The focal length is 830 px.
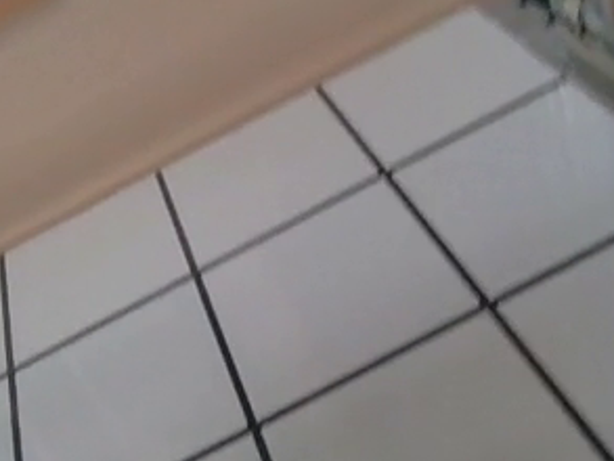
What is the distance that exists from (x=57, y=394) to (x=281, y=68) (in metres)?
0.231

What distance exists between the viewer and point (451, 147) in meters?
0.388

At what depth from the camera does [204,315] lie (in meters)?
0.365

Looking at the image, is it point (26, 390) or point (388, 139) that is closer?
point (26, 390)

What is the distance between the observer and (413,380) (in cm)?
30.1

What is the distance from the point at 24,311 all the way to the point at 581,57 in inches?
11.95

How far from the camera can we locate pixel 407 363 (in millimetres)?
307

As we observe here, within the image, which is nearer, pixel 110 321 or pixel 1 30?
pixel 110 321

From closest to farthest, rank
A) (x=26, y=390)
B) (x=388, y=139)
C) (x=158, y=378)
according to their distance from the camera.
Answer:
(x=158, y=378), (x=26, y=390), (x=388, y=139)

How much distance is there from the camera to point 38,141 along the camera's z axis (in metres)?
0.465

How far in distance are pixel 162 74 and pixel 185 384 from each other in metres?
0.202

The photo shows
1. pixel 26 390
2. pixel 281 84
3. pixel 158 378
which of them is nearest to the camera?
pixel 158 378

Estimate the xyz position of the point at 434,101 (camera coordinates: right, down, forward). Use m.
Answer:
(0.063, -0.063, 0.418)

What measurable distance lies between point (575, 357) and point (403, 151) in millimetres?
146

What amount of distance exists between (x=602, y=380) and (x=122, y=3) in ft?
1.012

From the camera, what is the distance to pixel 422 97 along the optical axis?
0.425 meters

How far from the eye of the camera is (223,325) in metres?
0.356

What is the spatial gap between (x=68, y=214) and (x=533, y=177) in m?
0.255

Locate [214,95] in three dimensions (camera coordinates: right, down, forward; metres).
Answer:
(-0.053, -0.077, 0.483)

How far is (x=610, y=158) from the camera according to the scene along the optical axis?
34.8 centimetres

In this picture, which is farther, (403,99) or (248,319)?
(403,99)

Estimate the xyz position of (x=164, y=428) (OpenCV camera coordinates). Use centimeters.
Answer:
(-5.7, 7.9, 32.4)

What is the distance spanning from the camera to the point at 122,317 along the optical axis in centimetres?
38.4
